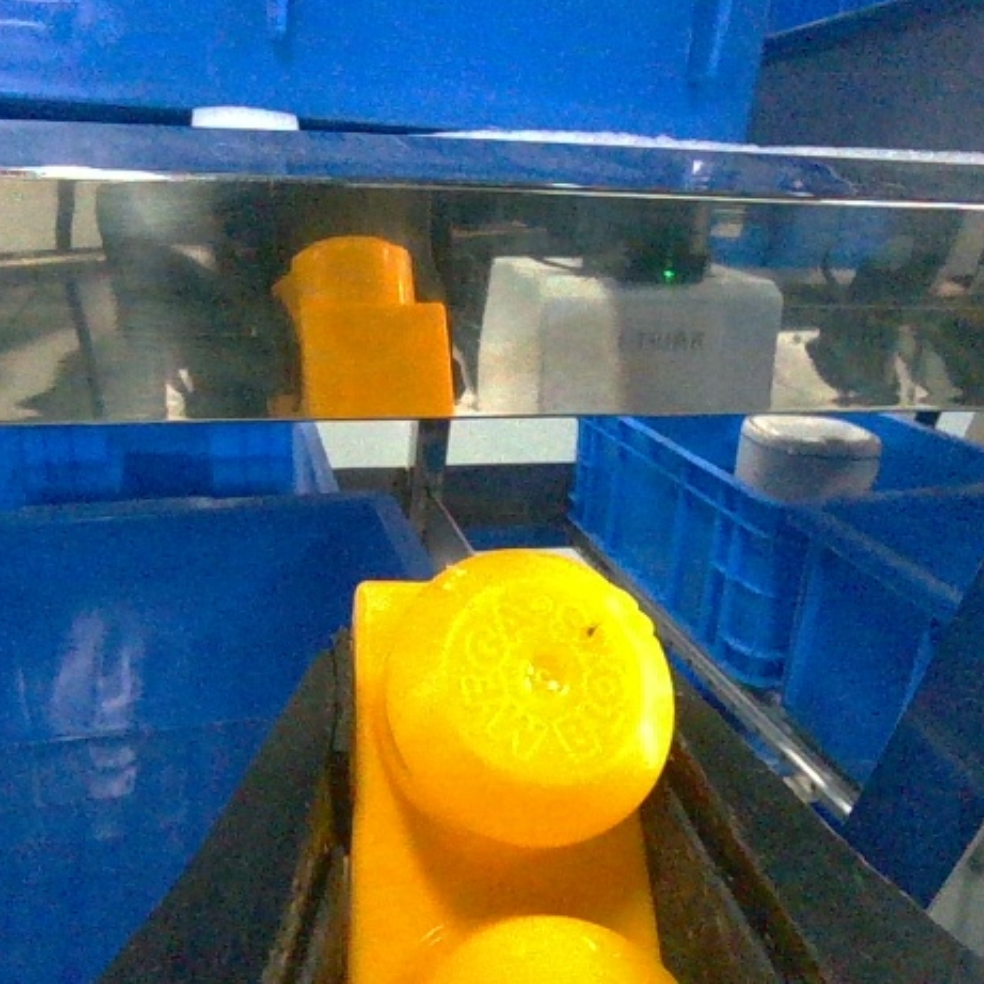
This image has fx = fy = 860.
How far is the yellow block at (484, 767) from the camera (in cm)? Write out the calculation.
Real span ~ 2.6 cm
Edge pixels: (355, 767), (660, 767)
Apparent span = 660 - 355 = 305 px
Distance = focal length * real span / apparent span = 860 * 2.6 / 305 = 7.3 cm
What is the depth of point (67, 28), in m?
0.172
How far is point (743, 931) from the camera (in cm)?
6.9
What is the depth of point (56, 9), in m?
0.171
